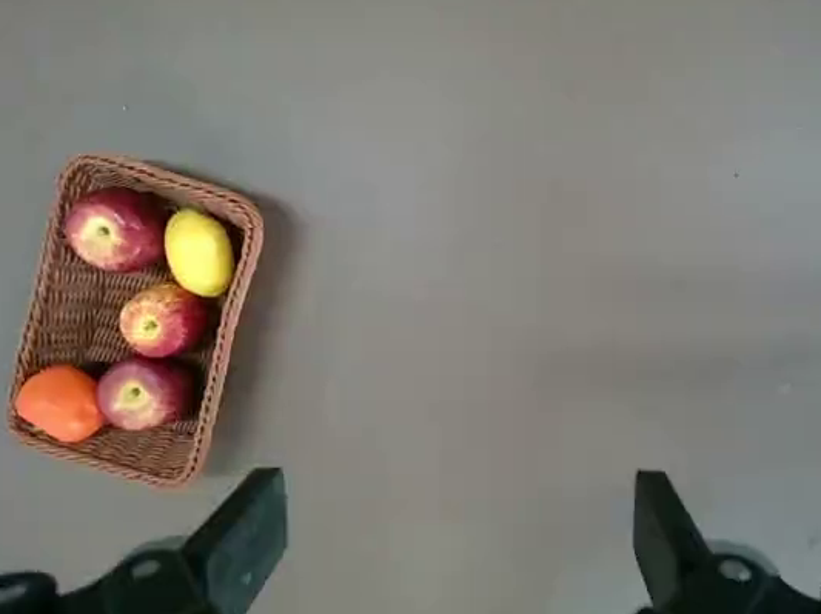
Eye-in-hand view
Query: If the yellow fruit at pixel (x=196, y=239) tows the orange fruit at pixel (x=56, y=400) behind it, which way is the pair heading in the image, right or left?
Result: right
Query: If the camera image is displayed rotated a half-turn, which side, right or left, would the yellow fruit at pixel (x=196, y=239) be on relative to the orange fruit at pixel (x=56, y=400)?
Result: left
